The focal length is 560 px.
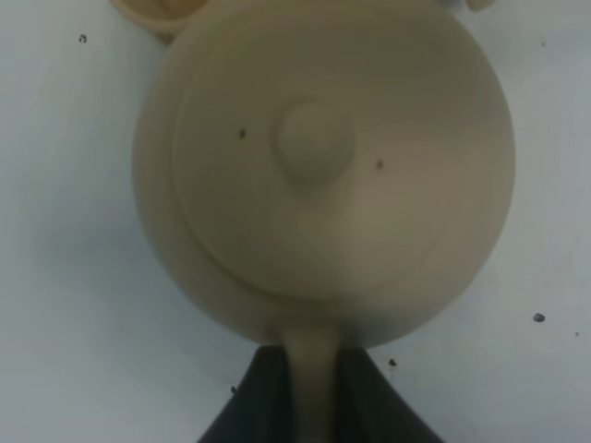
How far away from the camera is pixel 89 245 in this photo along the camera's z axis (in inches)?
10.44

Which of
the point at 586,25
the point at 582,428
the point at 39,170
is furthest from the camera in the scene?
the point at 39,170

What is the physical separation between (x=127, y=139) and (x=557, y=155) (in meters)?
0.169

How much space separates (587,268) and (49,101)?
22.6cm

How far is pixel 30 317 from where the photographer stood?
287 millimetres

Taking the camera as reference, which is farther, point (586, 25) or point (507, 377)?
point (507, 377)

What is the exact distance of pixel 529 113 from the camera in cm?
18.7

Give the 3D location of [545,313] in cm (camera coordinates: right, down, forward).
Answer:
(9.1, 3.4, 20.5)

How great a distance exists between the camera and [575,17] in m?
0.175

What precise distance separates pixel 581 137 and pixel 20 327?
0.269 m

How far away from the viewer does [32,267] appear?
27.9cm

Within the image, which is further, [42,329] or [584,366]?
[42,329]

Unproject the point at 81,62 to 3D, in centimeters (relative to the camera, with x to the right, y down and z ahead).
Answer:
(-9.0, -6.6, 23.9)

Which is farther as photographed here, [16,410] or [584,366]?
[16,410]

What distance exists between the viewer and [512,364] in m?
0.215

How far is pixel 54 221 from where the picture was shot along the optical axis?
0.877 ft

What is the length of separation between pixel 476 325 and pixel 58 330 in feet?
0.656

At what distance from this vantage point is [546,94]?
0.184 meters

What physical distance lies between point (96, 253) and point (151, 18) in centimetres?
12.4

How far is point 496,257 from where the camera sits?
0.672 ft

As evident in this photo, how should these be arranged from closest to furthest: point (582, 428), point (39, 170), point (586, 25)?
point (586, 25) → point (582, 428) → point (39, 170)

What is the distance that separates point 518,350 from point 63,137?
0.688 ft

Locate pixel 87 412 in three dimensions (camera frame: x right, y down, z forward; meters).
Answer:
(-0.107, 0.100, 0.293)
